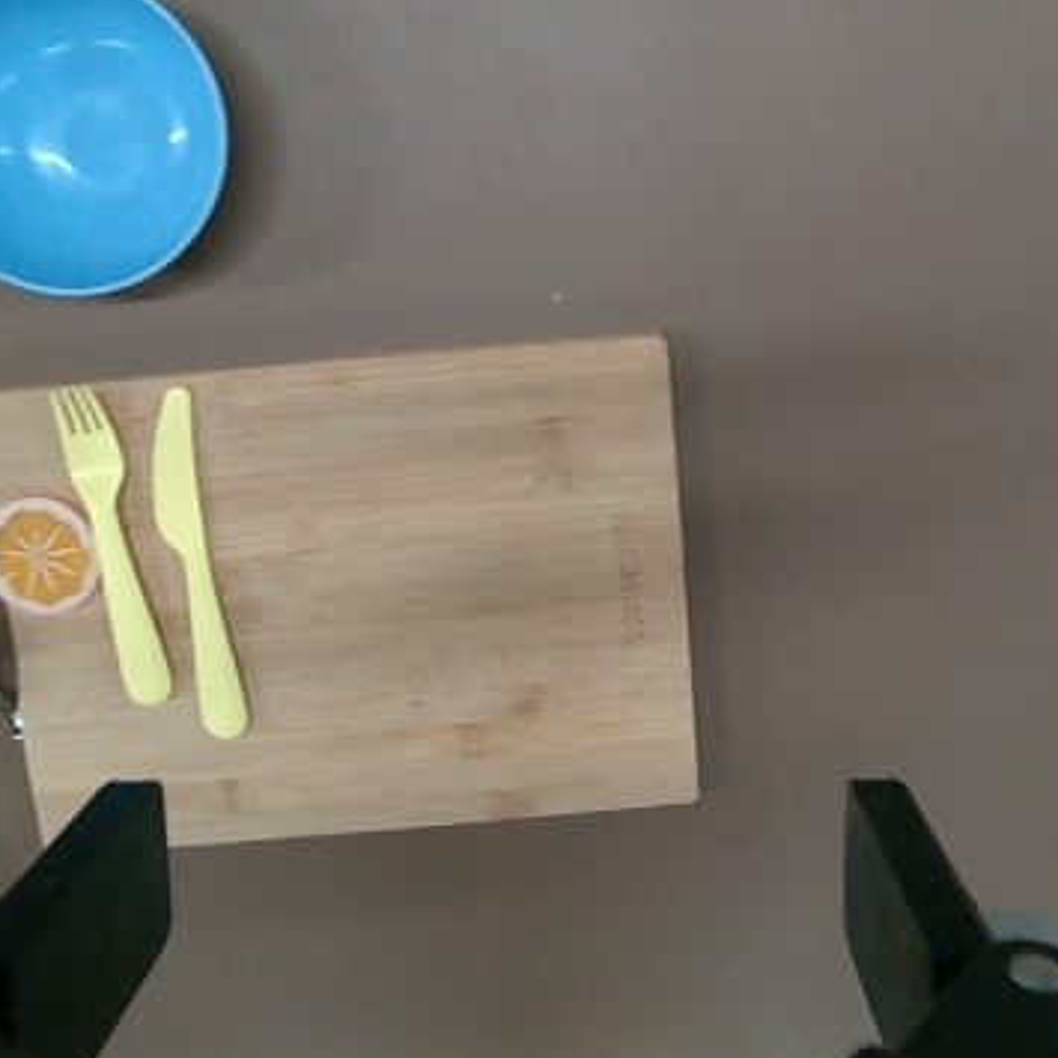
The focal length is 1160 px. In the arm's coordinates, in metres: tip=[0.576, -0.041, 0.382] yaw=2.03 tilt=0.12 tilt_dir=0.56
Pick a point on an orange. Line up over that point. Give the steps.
Orange: at (40, 543)
Going straight down, the gripper lands at: (548, 332)
Gap right in the image ~ -0.242 m
Gap up in the image ~ -0.091 m
Image right, in the arm's axes = (cos(yaw), sin(yaw)) = (cos(2.03), sin(2.03)) = (-0.443, 0.896)
Image up, in the arm's axes = (-sin(yaw), cos(yaw)) = (-0.896, -0.443)
Move = gap right * image right + gap up * image up = -0.242 * (-0.443, 0.896) + (-0.091) * (-0.896, -0.443) = (0.189, -0.177) m
New position = tip + move = (0.576, -0.041) + (0.189, -0.177) = (0.765, -0.218) m
Distance to move = sqrt(0.189**2 + (-0.177)**2) = 0.259 m
Lined up before moving (within 0.02 m)? 0.259 >= 0.02, so no
